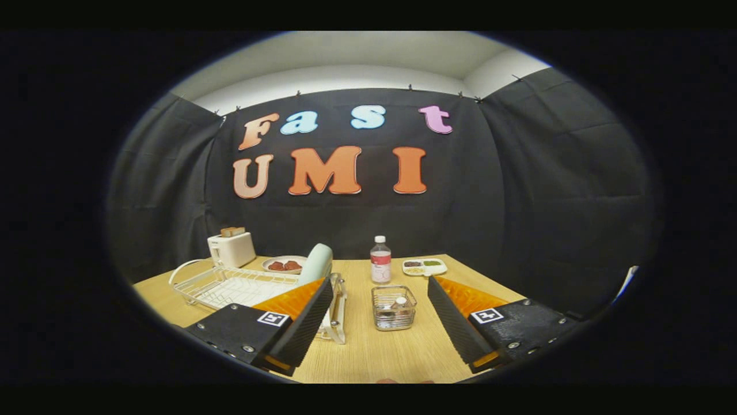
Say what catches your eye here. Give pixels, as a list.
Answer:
- white wire dish rack (231, 285)
- pale green plate (318, 261)
- small clear wire basket (394, 307)

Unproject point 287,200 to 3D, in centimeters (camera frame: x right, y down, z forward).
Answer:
(-41.5, -8.2, 84.3)

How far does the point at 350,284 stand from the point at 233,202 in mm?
849

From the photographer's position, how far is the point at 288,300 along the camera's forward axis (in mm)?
99

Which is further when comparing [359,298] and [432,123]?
[432,123]

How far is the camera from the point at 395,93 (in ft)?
2.687

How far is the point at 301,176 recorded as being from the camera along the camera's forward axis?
2.748 feet

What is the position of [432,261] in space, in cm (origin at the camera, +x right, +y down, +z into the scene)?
(23.0, 20.6, 68.9)

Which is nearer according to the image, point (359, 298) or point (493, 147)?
point (359, 298)

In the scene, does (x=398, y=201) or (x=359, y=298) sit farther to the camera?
(x=398, y=201)

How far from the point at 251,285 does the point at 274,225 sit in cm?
45.8

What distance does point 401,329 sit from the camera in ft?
0.972

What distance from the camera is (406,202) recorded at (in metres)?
0.837

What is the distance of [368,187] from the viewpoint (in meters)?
0.836

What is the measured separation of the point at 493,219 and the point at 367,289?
2.415ft

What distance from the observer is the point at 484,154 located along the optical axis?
0.796 meters

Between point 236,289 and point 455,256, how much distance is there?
916mm

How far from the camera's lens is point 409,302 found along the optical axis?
0.913 ft
